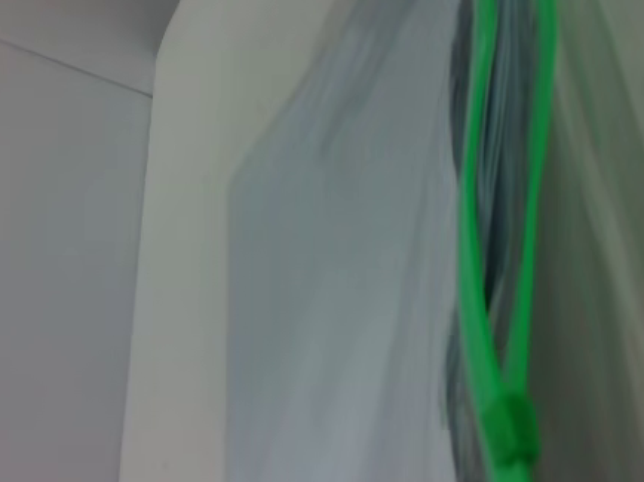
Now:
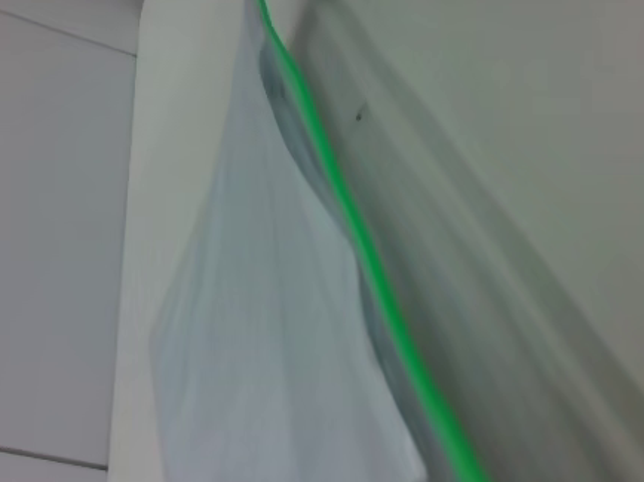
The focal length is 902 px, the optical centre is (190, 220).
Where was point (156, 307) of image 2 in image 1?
[170, 354]
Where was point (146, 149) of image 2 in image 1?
[159, 190]
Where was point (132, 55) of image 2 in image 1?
[147, 95]
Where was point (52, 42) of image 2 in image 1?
[66, 79]
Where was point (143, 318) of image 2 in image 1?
[154, 364]
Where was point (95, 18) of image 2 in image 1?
[110, 57]
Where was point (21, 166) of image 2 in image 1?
[32, 204]
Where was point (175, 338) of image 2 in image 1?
[191, 388]
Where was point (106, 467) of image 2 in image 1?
out of view
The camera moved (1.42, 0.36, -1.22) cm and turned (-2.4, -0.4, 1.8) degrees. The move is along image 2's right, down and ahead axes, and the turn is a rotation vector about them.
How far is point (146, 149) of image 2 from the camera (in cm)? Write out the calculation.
Same point in image 1: (159, 190)
Lens distortion: small
Corrected for the turn = (159, 190) rotated by (2.4, 0.4, -1.8) degrees = (164, 153)
Parallax in x = 164 - 146 = 18 px
Pixels from centre = 164 - 190 = -26 px
Depth = (focal length * move right - pixels from centre * move ahead) / parallax = (902 * 1.42 - (-26) * (-1.22)) / 18 = (1280.84 - 31.72) / 18 = 1249.12 / 18 = 69.4 cm
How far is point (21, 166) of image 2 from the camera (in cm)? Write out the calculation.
Same point in image 1: (32, 204)
Lens distortion: small
Corrected for the turn = (32, 204) rotated by (2.4, 0.4, -1.8) degrees = (37, 171)
Parallax in x = 37 - 21 = 16 px
Pixels from centre = 37 - 190 = -153 px
Depth = (focal length * move right - pixels from centre * move ahead) / parallax = (902 * 1.42 - (-153) * (-1.22)) / 16 = (1280.84 - 186.66) / 16 = 1094.18 / 16 = 68.4 cm
